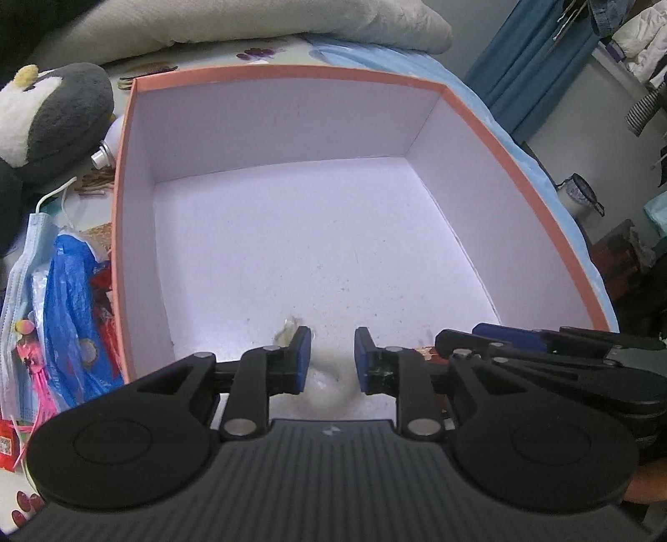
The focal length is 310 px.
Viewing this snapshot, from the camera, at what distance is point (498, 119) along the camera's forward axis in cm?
174.8

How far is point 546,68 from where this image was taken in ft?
4.29

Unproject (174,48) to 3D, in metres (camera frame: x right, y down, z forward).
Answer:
(-0.268, -0.360, 0.383)

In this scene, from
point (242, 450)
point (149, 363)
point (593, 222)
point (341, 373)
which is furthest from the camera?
point (593, 222)

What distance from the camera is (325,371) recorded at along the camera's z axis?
22.4 centimetres

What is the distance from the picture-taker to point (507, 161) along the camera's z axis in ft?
0.81

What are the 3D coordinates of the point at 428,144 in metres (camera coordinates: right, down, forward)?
(0.113, -0.138, 0.338)

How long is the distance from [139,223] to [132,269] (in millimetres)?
51

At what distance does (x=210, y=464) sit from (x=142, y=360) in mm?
90

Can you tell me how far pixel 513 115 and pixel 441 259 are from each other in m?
1.98

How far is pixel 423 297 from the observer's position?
0.937 feet

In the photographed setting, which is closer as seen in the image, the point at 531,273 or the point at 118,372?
the point at 118,372

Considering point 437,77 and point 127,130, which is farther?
point 437,77

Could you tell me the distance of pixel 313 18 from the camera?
43.4 centimetres

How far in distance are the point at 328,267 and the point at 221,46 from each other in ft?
1.45

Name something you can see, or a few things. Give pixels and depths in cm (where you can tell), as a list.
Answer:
- white bottle (109,143): 22.7 cm
- face mask (23,271)
- blue bag (71,308): 14.9 cm
- blurred small white plush toy (329,387): 21.6 cm
- orange-rimmed box (125,175): 14.6 cm

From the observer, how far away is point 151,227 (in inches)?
8.74

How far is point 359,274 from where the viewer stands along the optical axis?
0.28 m
